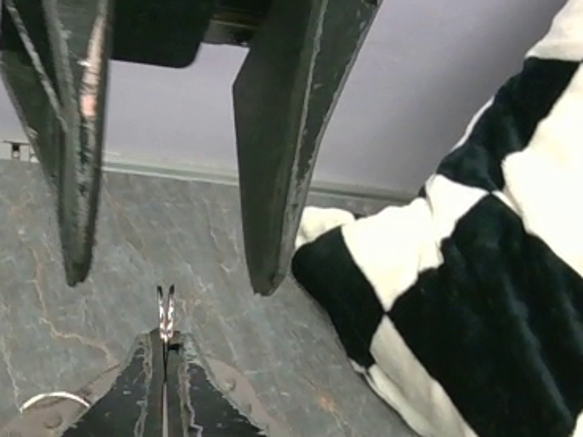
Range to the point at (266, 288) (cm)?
Roughly 17.9 centimeters

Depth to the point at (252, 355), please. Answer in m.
Roughly 0.597 meters

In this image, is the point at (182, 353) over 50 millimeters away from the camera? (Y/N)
Y

